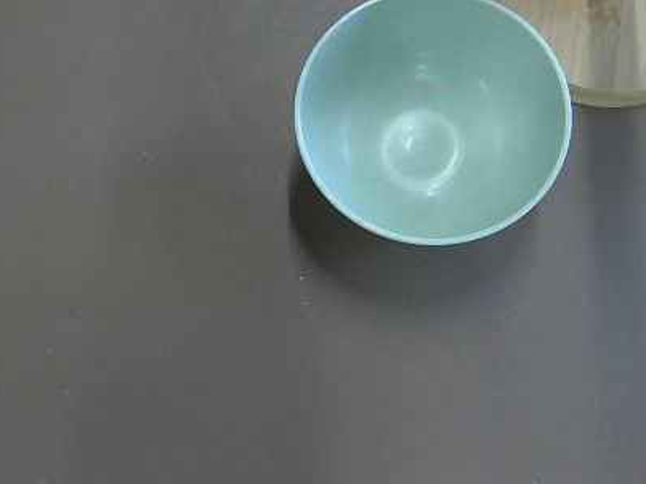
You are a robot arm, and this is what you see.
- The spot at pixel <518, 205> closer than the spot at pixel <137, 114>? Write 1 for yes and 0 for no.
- 1
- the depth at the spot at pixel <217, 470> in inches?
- Looking through the camera, the spot at pixel <217, 470> is about 15.6 inches away.
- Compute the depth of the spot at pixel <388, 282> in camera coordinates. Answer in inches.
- From the lens, the spot at pixel <388, 282> is about 16.3 inches away.
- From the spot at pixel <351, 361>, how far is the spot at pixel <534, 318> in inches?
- The distance of the spot at pixel <351, 361> from the spot at pixel <534, 318> is about 3.9 inches.
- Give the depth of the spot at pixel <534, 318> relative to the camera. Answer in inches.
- Looking through the camera, the spot at pixel <534, 318> is about 16.2 inches away.
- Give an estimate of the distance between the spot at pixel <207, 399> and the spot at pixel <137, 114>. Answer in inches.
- The distance separating the spot at pixel <207, 399> and the spot at pixel <137, 114> is roughly 6.8 inches.
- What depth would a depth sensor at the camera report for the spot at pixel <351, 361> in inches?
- As far as I can tell, the spot at pixel <351, 361> is 16.0 inches from the camera.
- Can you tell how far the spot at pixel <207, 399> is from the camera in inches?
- The camera sees the spot at pixel <207, 399> at a depth of 15.8 inches.
